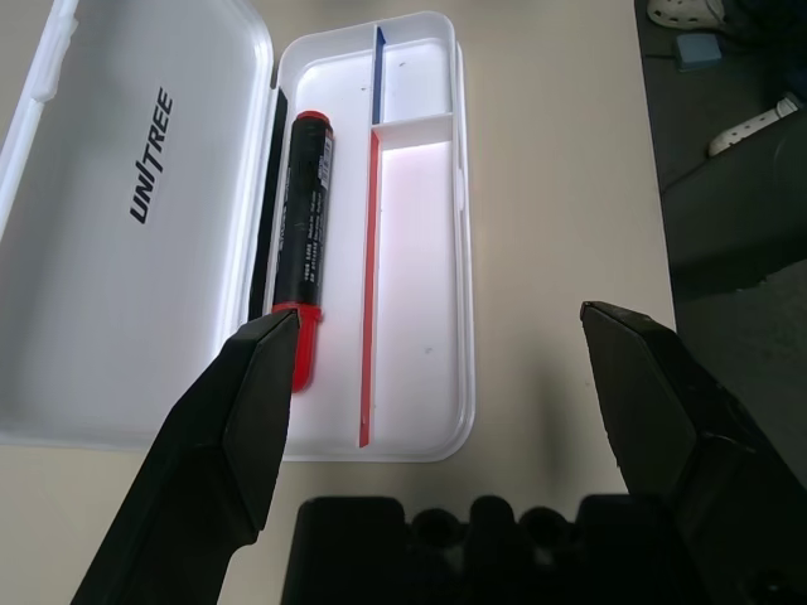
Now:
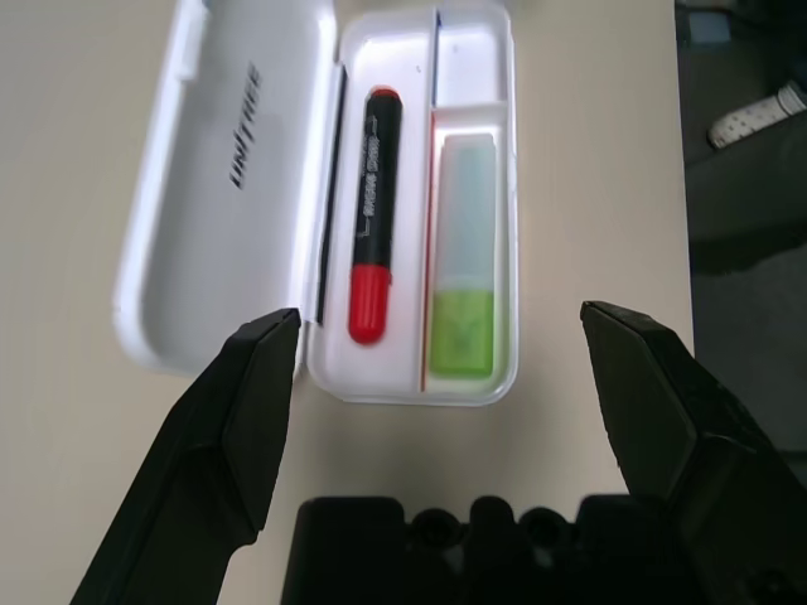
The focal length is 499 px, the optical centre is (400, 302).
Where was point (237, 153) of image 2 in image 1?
[140, 184]
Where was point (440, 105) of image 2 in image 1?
[384, 122]
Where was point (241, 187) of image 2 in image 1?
[145, 222]
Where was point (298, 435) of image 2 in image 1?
hidden
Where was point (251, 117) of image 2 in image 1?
[159, 145]
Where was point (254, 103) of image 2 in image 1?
[163, 130]
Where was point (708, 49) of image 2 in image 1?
[699, 68]
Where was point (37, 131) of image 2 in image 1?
out of view
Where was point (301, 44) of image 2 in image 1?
[230, 69]
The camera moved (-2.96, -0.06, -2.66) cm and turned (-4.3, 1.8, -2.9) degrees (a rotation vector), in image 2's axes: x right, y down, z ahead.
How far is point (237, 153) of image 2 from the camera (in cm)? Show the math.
Match in image 1: (140, 184)
Lens distortion: small
Corrected for the turn = (140, 184) rotated by (4.3, -1.8, 2.9) degrees = (121, 127)
Parallax in x = 121 - 237 = -116 px
Pixels from centre = 121 - 400 = -279 px
Depth = (focal length × move right - pixels from centre × move ahead) / parallax = (499 × (-2.96) - (-279) × (-2.66)) / (-116) = (-1477.04 - 742.14) / (-116) = -2219.18 / (-116) = 19.1 cm
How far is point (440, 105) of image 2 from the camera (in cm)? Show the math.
Match in image 1: (384, 122)
Lens distortion: small
Corrected for the turn = (384, 122) rotated by (4.3, -1.8, 2.9) degrees = (378, 77)
Parallax in x = 378 - 440 = -62 px
Pixels from centre = 378 - 400 = -22 px
Depth = (focal length × move right - pixels from centre × move ahead) / parallax = (499 × (-2.96) - (-22) × (-2.66)) / (-62) = (-1477.04 - 58.52) / (-62) = -1535.56 / (-62) = 24.8 cm
